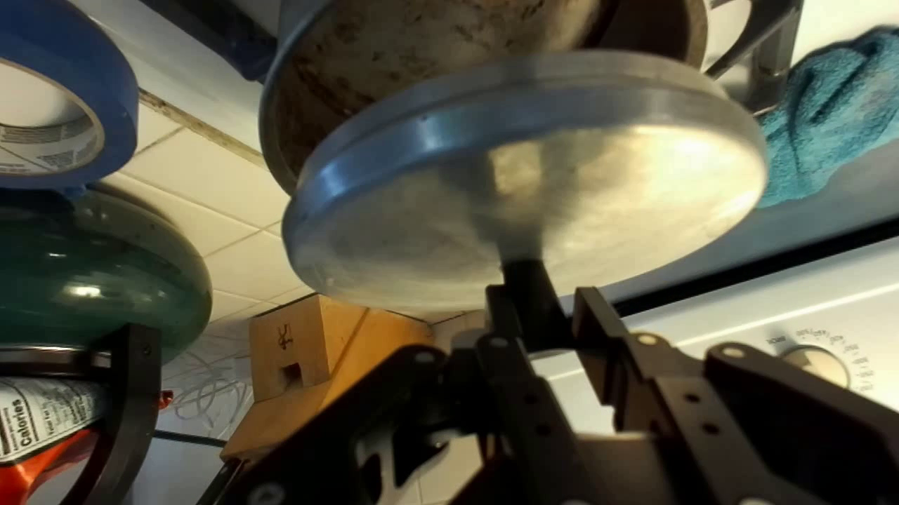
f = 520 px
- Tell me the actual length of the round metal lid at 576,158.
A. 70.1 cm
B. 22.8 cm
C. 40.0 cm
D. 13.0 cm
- D. 13.0 cm
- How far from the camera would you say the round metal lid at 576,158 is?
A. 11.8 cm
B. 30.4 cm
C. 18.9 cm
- A. 11.8 cm
